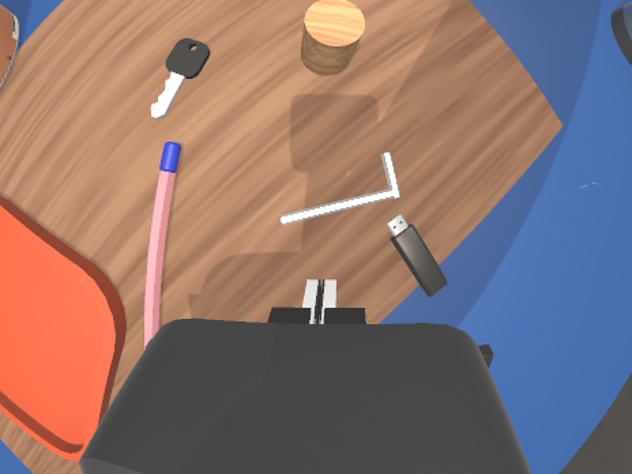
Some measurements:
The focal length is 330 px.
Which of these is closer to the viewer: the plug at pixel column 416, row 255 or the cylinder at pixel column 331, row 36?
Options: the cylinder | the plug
the cylinder

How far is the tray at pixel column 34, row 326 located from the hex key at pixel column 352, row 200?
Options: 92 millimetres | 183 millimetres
183 millimetres

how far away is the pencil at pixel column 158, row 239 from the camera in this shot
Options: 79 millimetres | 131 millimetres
131 millimetres

